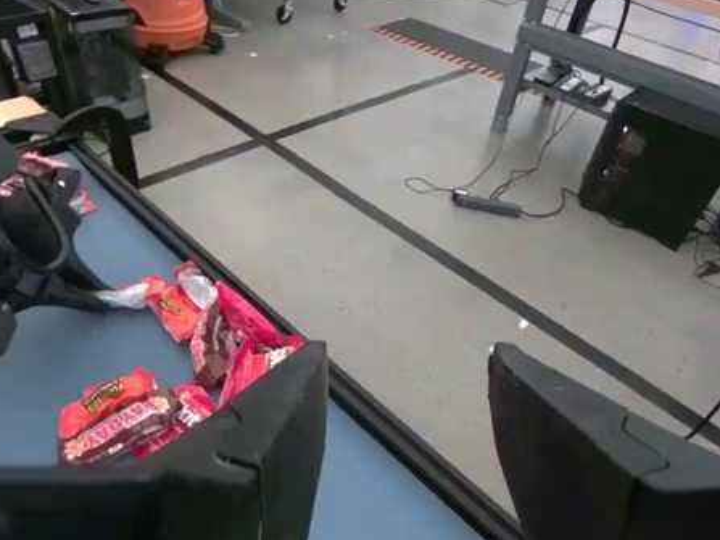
From where the picture was taken, the surface at column 351, row 315 is about 1.68 m away.
The 3D distance between the surface at column 419, row 203 and the surface at column 351, row 315 comes to 0.71 m.
Depth-wise, of the surface at column 314, row 534 and the surface at column 442, row 223, the nearer is the surface at column 314, row 534.
Seen from the camera, the surface at column 456, row 66 lies at a depth of 3.40 m.
The Euclidean distance from the surface at column 408, row 318 to the surface at column 314, row 534 measures 1.34 m.
